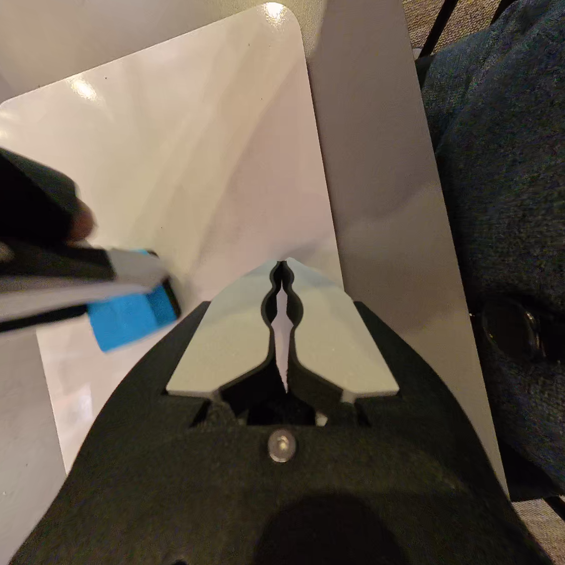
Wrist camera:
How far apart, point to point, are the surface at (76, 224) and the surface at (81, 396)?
6.0 in
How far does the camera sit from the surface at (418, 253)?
5.2 in
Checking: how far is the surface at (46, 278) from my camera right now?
2.8 in
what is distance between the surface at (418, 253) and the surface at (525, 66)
3.2 in
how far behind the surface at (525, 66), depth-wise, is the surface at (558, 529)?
27.4 in
